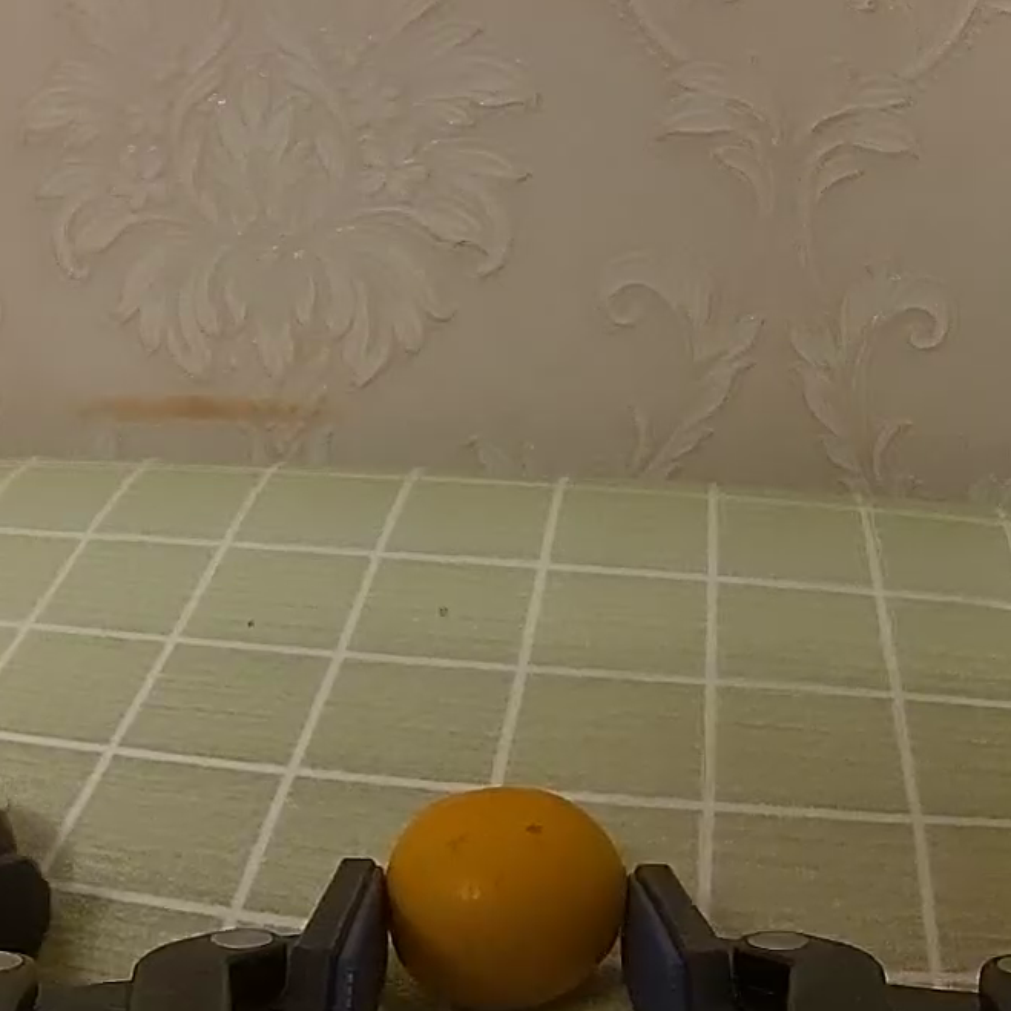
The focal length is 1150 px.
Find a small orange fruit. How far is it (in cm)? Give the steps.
Position in the image: (503, 881)
Edge pixels: (506, 787), (506, 1010)
Size in the image = 1010 - 787 = 223 px
True size ≈ 2.8 cm
Depth = focal length × true size / size in the image = 1150 × 2.8 / 223 = 14.4 cm
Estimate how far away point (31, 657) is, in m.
0.238
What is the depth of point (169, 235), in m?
0.293
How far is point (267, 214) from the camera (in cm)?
28.5
